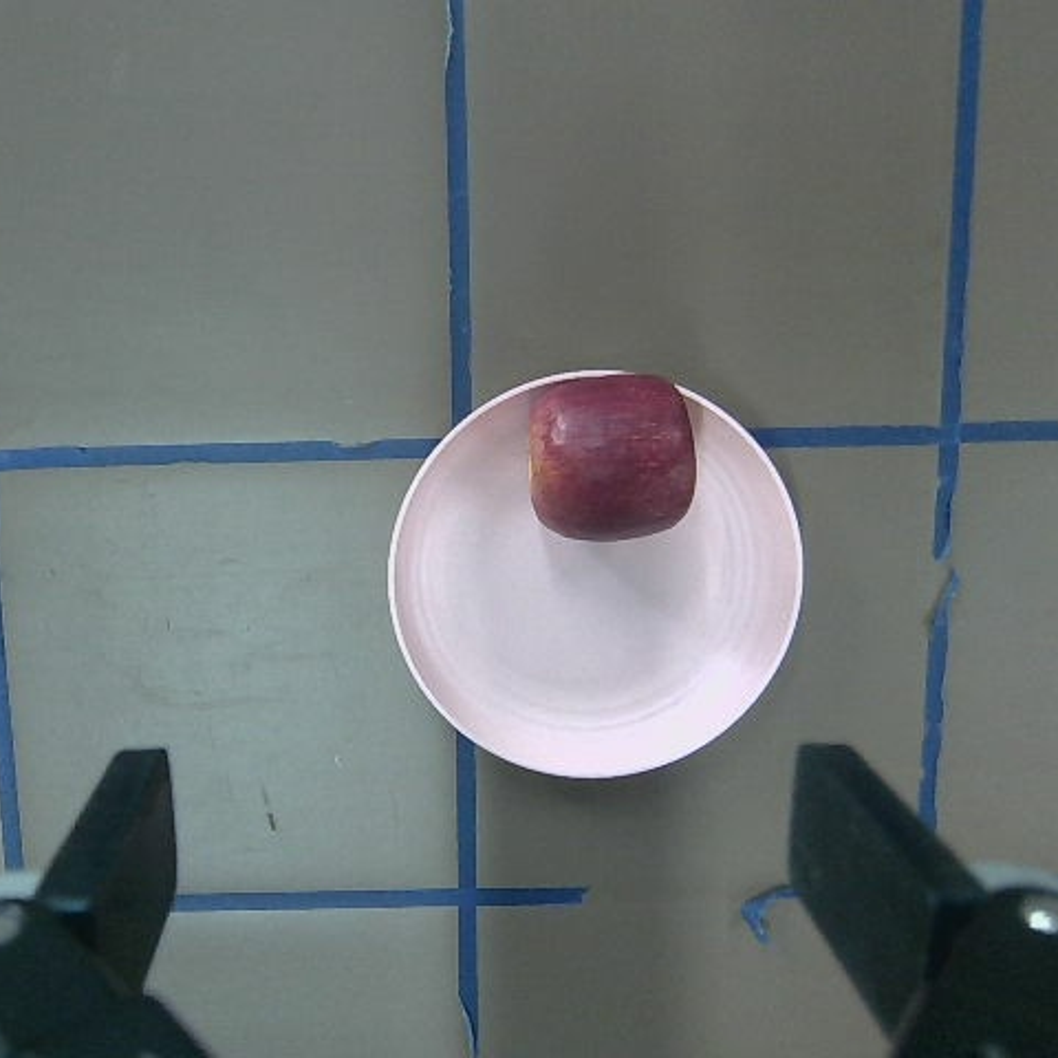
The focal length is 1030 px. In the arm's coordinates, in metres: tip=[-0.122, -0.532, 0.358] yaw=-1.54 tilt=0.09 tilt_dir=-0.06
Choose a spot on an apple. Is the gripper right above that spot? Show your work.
Apple: at (611, 435)
Spot straight below the gripper: (441, 522)
Error right in the picture ~ 0.070 m
Error up in the picture ~ 0.043 m
Picture right, in the arm's axes = (cos(yaw), sin(yaw)) = (cos(-1.54), sin(-1.54)) = (0.031, -1.000)
Picture up, in the arm's axes = (-sin(yaw), cos(yaw)) = (1.000, 0.031)
Move = error right * picture right + error up * picture up = 0.070 * (0.031, -1.000) + 0.043 * (1.000, 0.031) = (0.045, -0.069) m
New position = tip + move = (-0.122, -0.532) + (0.045, -0.069) = (-0.077, -0.601) m
Length of the move = sqrt(0.045**2 + (-0.069)**2) = 0.082 m
Lined up (within 0.02 m)? 0.082 >= 0.02, so no
